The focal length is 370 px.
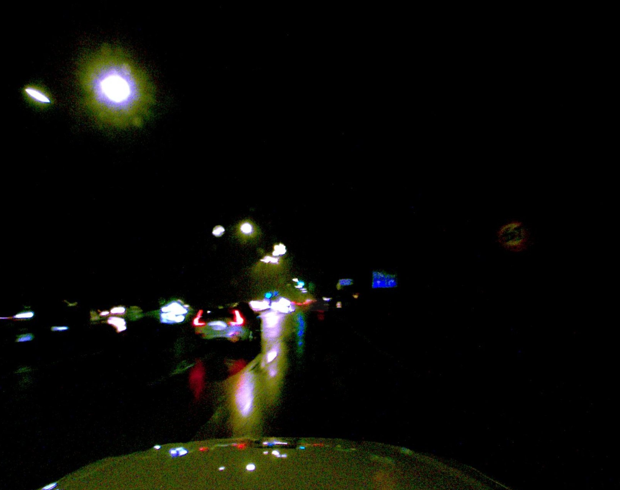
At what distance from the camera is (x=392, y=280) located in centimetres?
1850

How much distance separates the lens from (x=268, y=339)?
14.1m

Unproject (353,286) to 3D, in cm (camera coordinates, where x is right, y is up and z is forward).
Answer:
(751, -756, 6890)

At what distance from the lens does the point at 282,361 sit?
9077 millimetres

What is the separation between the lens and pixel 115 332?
587 inches

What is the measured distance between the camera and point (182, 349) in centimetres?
1069

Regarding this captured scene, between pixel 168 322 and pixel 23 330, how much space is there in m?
7.42

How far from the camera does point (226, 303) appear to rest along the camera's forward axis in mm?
11681

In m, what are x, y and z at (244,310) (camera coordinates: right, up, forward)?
(-2.01, -1.95, 10.87)

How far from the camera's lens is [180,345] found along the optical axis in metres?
12.0

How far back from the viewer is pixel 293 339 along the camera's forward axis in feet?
47.8

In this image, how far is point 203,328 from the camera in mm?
10660

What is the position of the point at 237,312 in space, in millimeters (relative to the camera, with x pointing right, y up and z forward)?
(-2266, -2027, 11047)
